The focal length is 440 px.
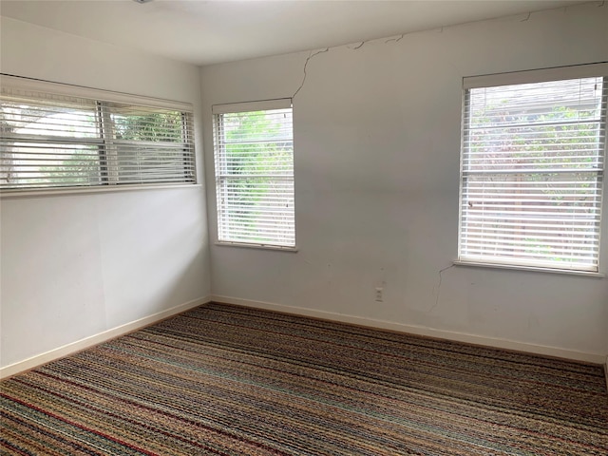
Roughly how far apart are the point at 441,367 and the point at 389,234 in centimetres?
114

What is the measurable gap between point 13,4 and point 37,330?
87.5 inches

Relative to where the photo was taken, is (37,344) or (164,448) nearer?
(164,448)

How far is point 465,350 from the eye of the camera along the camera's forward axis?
3412mm

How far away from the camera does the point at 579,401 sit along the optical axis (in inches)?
104

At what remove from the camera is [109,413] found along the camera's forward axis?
8.52ft

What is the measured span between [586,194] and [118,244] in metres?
3.67

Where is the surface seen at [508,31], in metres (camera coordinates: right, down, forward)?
(1.47, -1.40, 3.13)

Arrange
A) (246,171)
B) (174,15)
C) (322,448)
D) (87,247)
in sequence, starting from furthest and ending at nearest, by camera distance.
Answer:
(246,171), (87,247), (174,15), (322,448)

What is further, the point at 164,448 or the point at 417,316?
the point at 417,316

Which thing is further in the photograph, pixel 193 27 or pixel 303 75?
pixel 303 75

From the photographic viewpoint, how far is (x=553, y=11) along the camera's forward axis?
9.80 feet

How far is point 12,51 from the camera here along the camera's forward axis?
118 inches

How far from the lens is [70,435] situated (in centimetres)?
238

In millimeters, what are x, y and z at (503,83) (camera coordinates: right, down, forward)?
(1445, -1052, 3178)

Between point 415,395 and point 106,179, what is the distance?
9.60 feet

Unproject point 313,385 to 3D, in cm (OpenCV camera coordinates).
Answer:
(7, 104, 291)

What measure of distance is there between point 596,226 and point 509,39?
1.46 meters

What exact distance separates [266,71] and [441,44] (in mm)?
1610

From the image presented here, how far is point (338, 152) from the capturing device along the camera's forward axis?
12.7 ft

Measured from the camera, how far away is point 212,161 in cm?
457

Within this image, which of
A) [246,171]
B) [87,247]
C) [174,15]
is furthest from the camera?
[246,171]

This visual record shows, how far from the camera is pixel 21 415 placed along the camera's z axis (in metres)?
2.59
